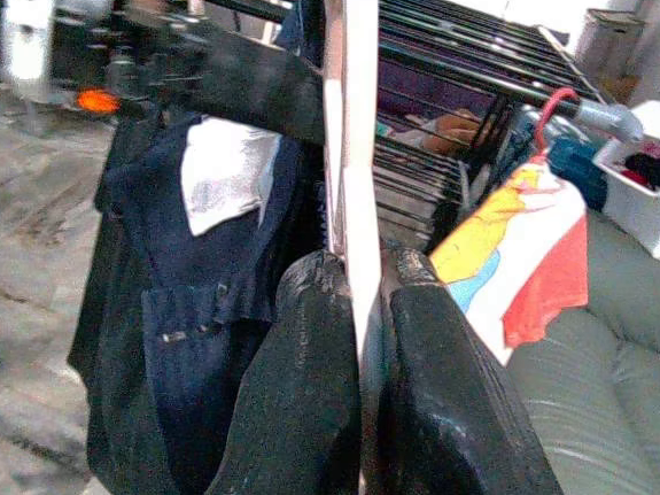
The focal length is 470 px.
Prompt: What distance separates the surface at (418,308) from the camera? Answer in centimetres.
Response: 6.8

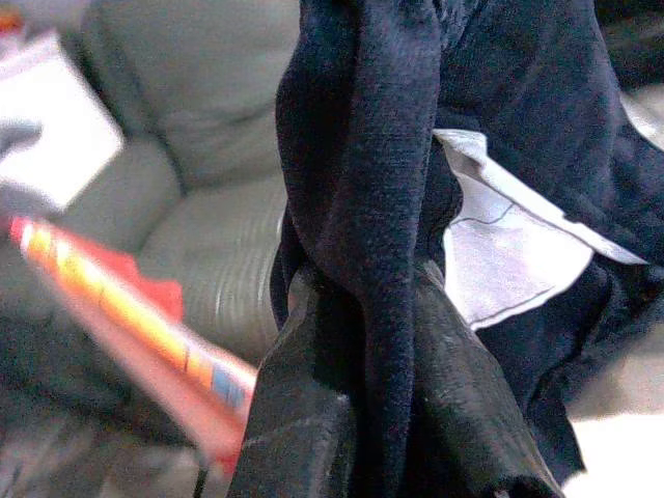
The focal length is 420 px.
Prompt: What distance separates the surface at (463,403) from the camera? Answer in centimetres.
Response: 5.3

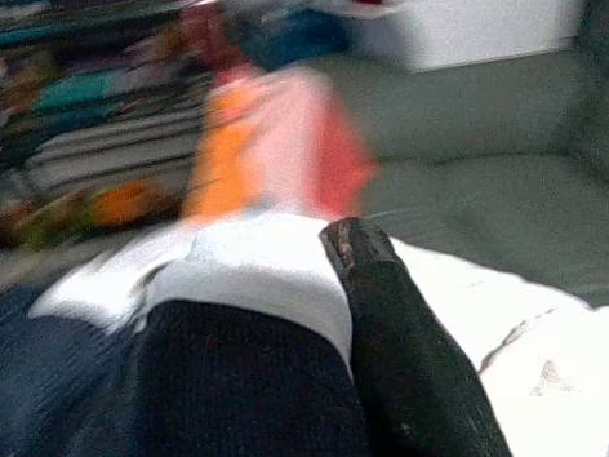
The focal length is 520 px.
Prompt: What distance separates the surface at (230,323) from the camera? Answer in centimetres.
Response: 6.2

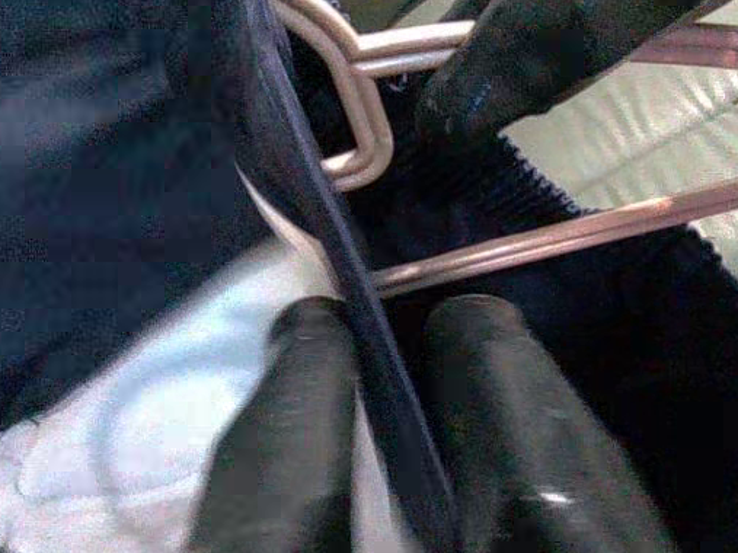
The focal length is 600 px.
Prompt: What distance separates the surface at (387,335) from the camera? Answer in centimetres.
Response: 7.1

